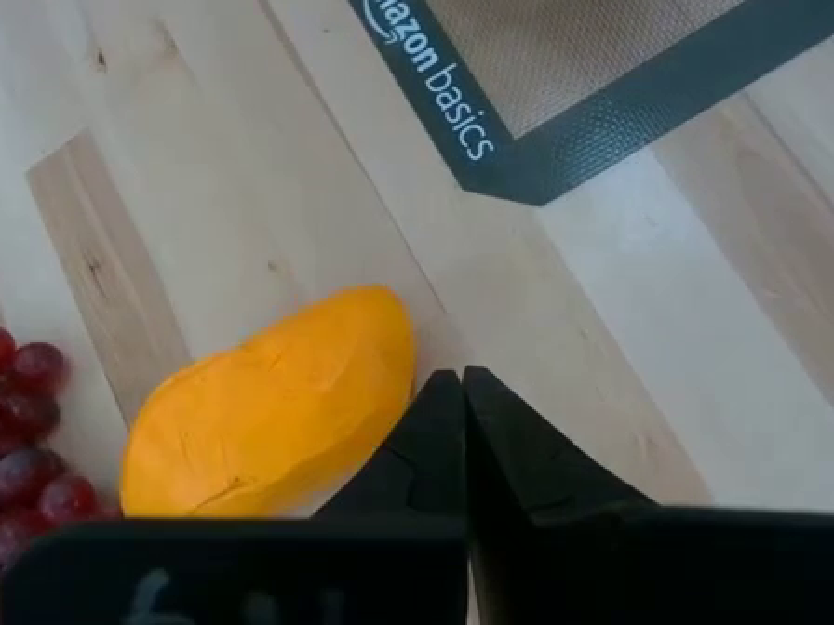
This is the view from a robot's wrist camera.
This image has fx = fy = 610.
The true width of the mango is 2.0 inches.
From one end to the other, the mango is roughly 4.1 inches.
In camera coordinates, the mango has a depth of 6.9 inches.
